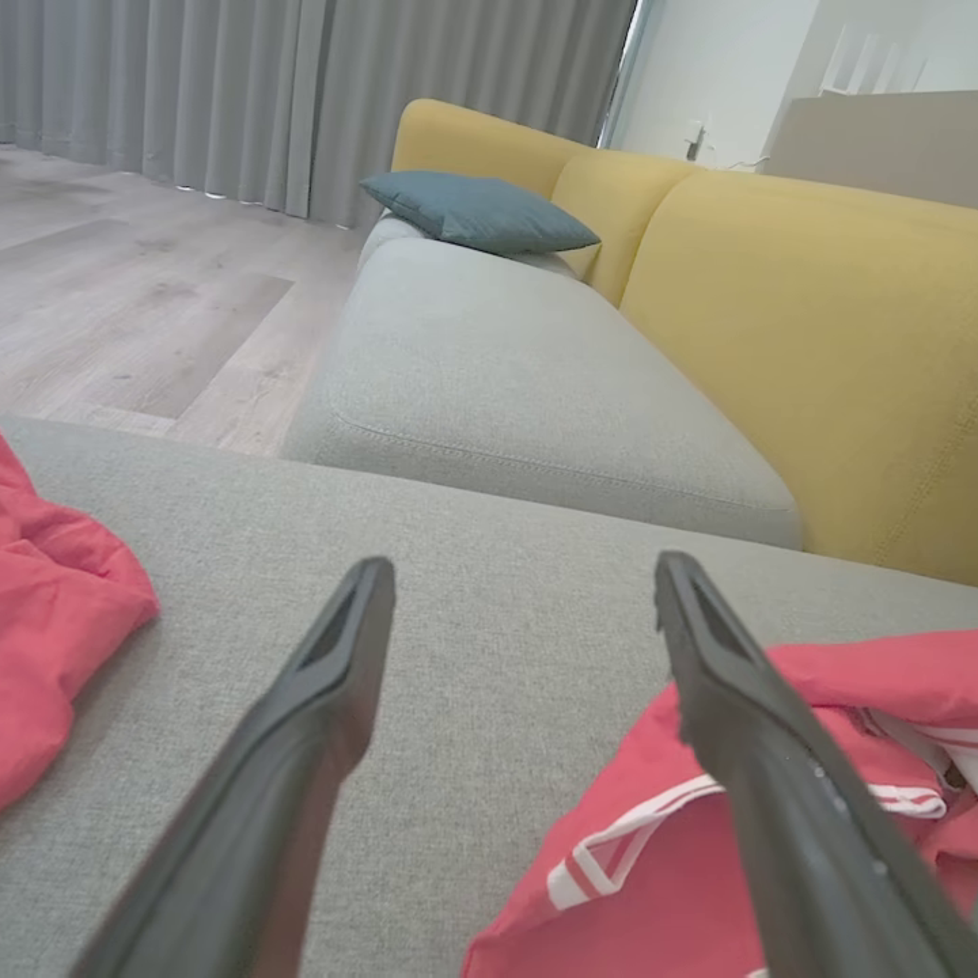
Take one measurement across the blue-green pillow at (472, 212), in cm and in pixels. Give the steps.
Physical span ≈ 56.6 cm
Edges: (376, 199), (589, 229)
Apparent span = √((589 − 376)² + (229 − 199)²) = 215 px
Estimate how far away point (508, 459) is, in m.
0.643
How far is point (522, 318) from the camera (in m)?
1.010
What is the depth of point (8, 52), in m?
2.899
